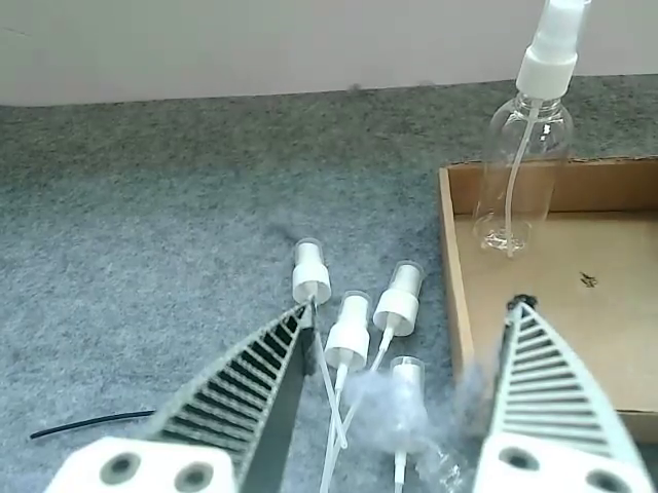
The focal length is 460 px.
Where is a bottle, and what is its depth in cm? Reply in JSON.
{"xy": [531, 128], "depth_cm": 22.5}
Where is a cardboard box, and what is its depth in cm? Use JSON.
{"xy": [590, 267], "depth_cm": 27.5}
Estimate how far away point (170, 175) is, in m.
0.378
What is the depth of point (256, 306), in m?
0.284
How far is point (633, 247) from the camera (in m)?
0.281
